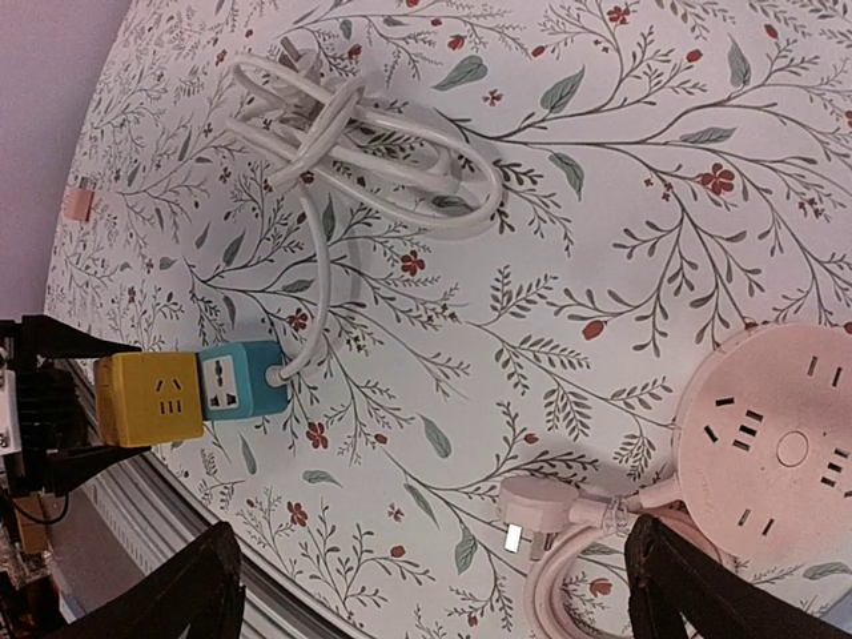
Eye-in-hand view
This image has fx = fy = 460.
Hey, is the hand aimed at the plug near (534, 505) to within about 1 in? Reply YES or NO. NO
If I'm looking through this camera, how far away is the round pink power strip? 5.5 in
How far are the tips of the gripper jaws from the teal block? 8.5 in
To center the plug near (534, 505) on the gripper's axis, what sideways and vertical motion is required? right by 1.7 in, then down by 2.3 in
